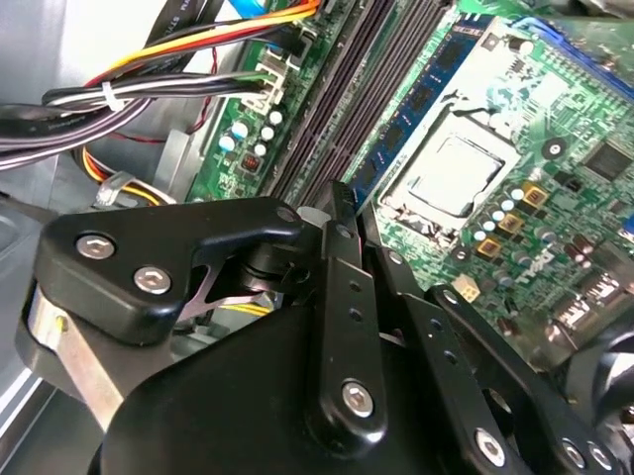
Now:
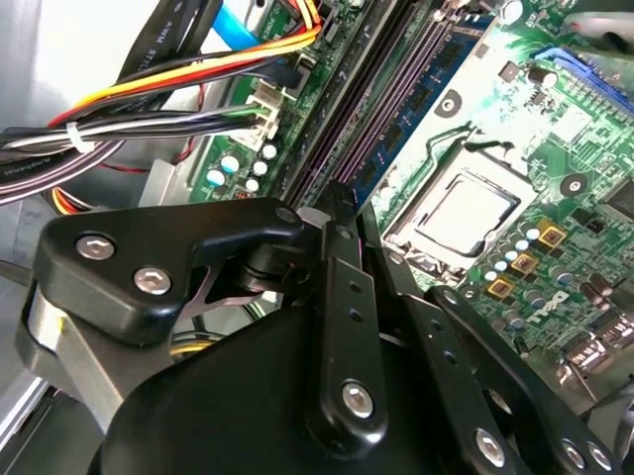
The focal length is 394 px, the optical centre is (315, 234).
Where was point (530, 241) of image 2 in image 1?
[515, 202]
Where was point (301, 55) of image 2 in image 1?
[304, 29]
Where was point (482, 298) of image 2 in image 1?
[474, 259]
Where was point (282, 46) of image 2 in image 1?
[287, 14]
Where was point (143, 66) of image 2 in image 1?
[167, 32]
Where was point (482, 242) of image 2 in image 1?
[471, 204]
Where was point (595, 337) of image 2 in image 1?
[581, 298]
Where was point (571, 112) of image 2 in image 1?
[548, 79]
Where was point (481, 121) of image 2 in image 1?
[466, 88]
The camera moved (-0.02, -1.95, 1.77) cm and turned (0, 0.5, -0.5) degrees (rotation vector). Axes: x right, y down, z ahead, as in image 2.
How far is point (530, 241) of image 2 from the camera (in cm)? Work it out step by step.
In image 1: (515, 202)
Lens distortion: small
Without the rotation = (515, 202) rotated by (0, -0.5, 0.5) degrees = (511, 204)
Parallax in y = 204 - 241 = -37 px
Pixels from centre = 204 - 234 = -30 px
Depth = (focal length * move down - pixels from centre * move ahead) / parallax = (394 * (-1.95) - (-30) * 1.77) / (-37) = (-768.3 - (-53.1)) / (-37) = -715.2 / (-37) = 19.3 cm
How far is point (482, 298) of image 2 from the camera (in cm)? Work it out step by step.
In image 1: (474, 259)
Lens distortion: small
Without the rotation = (474, 259) rotated by (0, -0.5, 0.5) degrees = (470, 260)
Parallax in y = 260 - 298 = -38 px
Pixels from centre = 260 - 234 = 26 px
Depth = (focal length * move down - pixels from centre * move ahead) / parallax = (394 * (-1.95) - 26 * 1.77) / (-38) = (-768.3 - 46.02) / (-38) = -814.32 / (-38) = 21.4 cm
